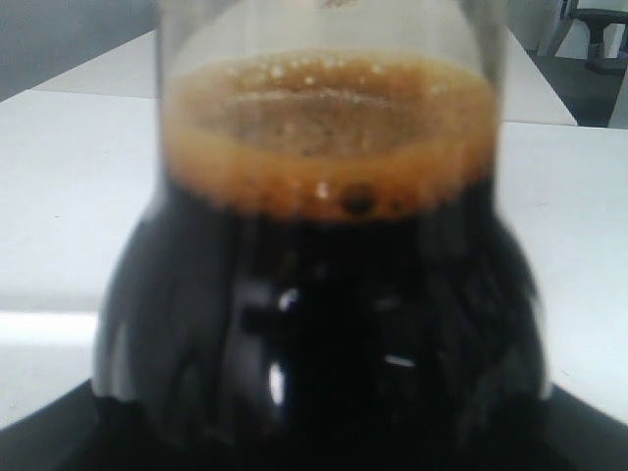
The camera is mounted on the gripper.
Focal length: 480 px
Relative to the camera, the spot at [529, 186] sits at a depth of 15.5 inches.
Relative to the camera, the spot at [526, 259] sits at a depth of 12.4 inches.
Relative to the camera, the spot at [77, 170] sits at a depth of 17.1 inches.
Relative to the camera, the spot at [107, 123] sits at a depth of 21.0 inches.
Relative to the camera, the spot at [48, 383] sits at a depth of 9.2 inches.
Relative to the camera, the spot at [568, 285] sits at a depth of 11.5 inches.
